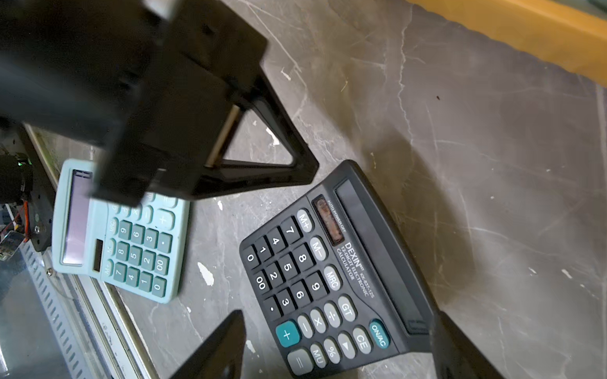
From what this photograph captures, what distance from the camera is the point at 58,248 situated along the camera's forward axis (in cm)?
32.2

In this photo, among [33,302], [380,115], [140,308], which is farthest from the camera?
[33,302]

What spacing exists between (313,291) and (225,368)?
12.0 centimetres

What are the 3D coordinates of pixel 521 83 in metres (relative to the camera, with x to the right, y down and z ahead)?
(0.144, -0.065, 0.155)

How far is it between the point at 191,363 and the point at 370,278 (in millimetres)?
121

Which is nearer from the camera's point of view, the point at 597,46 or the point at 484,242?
the point at 597,46

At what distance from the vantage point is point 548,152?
0.150 meters

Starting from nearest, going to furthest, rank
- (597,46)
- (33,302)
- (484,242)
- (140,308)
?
(597,46) → (484,242) → (140,308) → (33,302)

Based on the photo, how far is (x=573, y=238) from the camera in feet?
0.480

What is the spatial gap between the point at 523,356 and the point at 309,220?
16.3 centimetres

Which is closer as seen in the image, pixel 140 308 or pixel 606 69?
pixel 606 69

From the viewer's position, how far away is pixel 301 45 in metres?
0.228

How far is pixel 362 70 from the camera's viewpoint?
204 millimetres

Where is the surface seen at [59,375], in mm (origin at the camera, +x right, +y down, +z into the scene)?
(-322, 230, 407)

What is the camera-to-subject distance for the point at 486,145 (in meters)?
0.166

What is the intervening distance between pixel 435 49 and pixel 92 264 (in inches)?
15.69

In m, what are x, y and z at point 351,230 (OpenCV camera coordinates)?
(0.033, 0.025, 0.175)

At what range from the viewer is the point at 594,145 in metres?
0.140

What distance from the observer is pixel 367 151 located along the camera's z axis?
0.671 ft

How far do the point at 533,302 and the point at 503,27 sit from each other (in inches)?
6.23

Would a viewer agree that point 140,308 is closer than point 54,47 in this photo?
No

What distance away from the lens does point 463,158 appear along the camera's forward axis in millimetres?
173

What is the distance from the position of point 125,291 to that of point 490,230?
0.391 meters
